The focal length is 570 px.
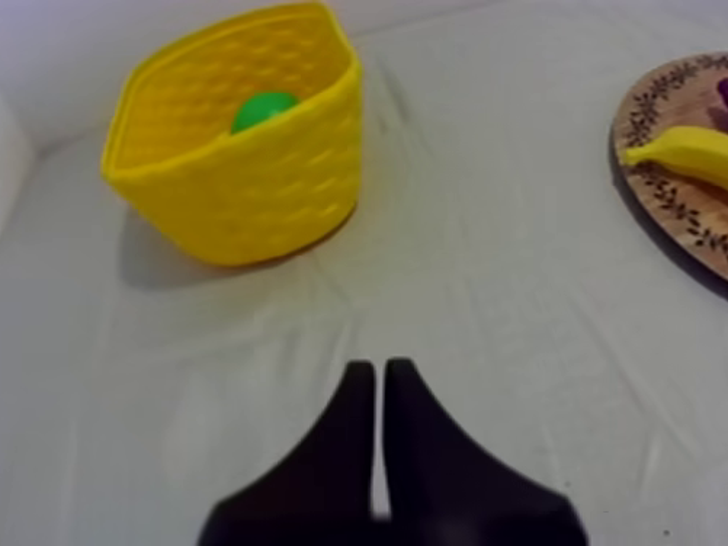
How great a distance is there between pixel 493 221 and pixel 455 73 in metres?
0.224

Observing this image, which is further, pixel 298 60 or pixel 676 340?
pixel 298 60

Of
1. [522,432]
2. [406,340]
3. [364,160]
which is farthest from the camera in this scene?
[364,160]

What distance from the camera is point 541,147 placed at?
17.64 inches

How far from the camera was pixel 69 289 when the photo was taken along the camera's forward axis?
0.482m

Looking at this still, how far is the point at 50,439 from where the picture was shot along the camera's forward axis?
0.368 m

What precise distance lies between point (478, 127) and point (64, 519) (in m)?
0.460

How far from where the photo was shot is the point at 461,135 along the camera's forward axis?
19.00 inches

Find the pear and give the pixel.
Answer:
(263, 111)

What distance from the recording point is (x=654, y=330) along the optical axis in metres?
0.306

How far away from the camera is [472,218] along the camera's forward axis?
0.413 metres

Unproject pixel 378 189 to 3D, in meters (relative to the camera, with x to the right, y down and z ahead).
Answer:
(0.012, -0.069, 0.463)

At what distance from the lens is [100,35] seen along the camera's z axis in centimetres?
61.5

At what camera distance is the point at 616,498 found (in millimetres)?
246

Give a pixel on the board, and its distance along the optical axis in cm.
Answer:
[696,218], 34.1 cm

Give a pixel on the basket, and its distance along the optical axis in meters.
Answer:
(240,174), 0.353 meters

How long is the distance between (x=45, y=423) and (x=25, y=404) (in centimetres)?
3.9

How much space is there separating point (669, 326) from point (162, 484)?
0.330 m

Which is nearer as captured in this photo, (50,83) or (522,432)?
(522,432)

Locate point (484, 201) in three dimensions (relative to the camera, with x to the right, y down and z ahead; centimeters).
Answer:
(9.2, -5.5, 42.3)
